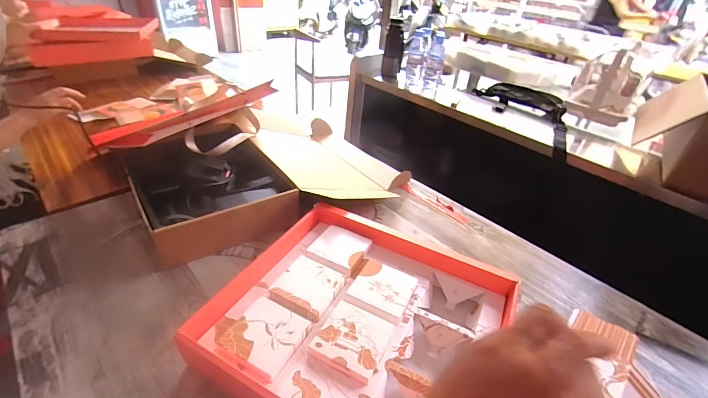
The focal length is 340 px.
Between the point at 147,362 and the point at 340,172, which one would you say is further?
the point at 340,172

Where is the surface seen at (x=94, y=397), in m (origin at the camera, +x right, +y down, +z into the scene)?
(-0.314, 0.241, 0.416)

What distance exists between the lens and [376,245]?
610 mm

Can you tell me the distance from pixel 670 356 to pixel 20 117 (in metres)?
1.419

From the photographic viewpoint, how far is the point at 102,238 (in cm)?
64.1

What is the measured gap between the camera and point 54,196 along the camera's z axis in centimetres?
74.8

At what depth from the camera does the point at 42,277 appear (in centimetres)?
55.6

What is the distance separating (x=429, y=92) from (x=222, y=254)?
97.8cm

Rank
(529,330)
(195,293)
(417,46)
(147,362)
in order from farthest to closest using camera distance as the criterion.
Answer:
(417,46)
(195,293)
(147,362)
(529,330)

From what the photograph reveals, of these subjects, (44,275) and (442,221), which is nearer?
(44,275)

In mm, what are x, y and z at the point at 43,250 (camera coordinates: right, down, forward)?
(-549, 91, 605)

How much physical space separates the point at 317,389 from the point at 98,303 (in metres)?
0.379

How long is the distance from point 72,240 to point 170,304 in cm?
27.4

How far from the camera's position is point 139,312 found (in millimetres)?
516

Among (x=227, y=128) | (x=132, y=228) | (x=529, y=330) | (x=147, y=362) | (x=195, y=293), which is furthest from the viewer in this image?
(x=227, y=128)

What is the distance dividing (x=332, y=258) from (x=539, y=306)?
1.174 feet

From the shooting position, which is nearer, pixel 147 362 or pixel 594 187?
pixel 147 362

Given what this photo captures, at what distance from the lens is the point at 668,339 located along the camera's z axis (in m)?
0.552

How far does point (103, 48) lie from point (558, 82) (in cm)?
187.1

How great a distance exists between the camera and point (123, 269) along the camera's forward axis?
58.9cm

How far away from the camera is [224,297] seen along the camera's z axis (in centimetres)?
49.3

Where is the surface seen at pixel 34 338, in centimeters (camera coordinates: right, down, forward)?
(-44.2, 19.2, 47.3)

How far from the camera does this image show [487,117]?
3.702ft
